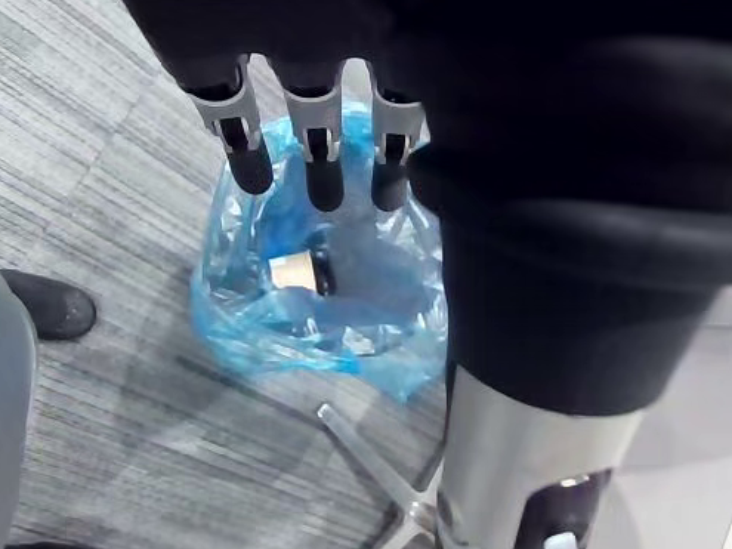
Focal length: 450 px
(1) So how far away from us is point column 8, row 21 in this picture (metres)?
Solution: Roughly 0.506 m.
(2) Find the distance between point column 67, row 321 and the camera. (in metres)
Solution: Roughly 0.510 m.
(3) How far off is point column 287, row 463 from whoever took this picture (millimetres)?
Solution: Roughly 648 mm.
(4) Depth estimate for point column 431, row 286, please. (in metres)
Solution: Roughly 0.468 m.
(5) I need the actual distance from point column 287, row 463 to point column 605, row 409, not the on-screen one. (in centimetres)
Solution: Roughly 65.1 cm.
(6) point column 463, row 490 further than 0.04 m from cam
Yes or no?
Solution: Yes.
